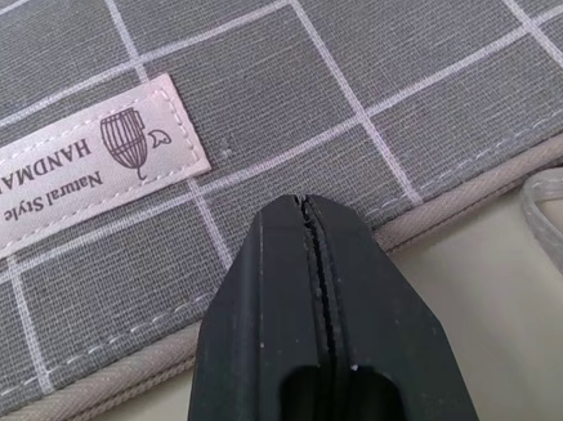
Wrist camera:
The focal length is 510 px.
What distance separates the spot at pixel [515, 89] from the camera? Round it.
10 cm.

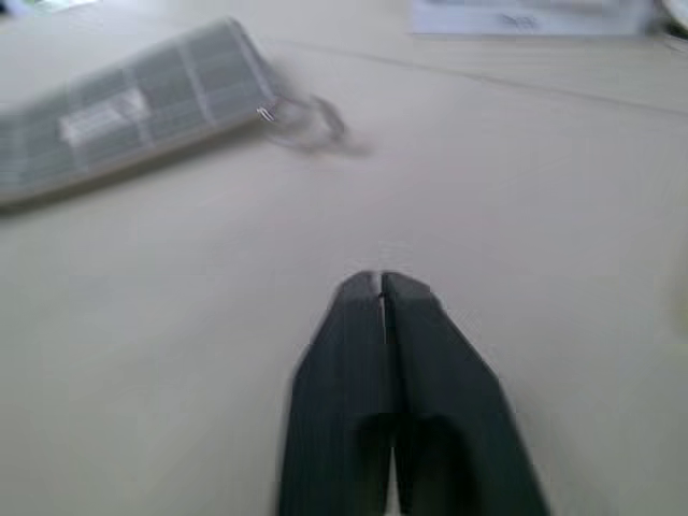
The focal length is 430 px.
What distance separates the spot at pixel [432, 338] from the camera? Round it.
7 cm.

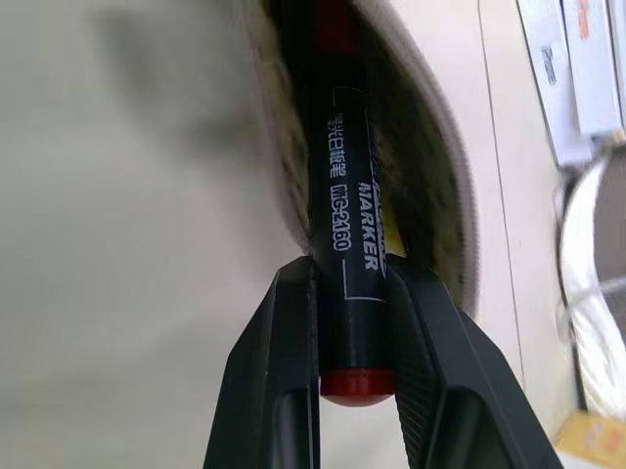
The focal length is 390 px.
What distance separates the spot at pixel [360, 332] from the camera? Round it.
8 cm.

